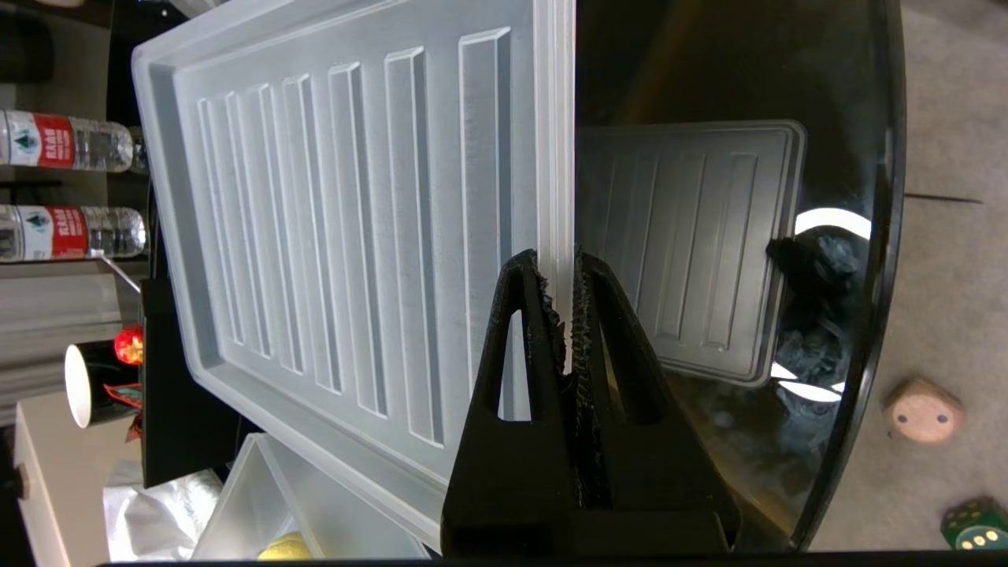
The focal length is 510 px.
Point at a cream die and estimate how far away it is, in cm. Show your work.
Pixel: (922, 410)
Opposite edges: (909, 439), (939, 386)
Size in pixels = √((939 − 909)² + (439 − 386)²) = 61 px
Real size ≈ 5.8 cm
Depth = focal length × real size / size in pixels = 510 × 5.8 / 61 = 48.5 cm
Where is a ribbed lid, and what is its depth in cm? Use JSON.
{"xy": [331, 228], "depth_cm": 22.1}
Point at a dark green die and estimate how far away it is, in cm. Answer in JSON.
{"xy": [976, 525], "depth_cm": 47.2}
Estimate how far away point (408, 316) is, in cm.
20.4
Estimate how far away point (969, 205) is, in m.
0.458
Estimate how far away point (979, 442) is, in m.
0.467
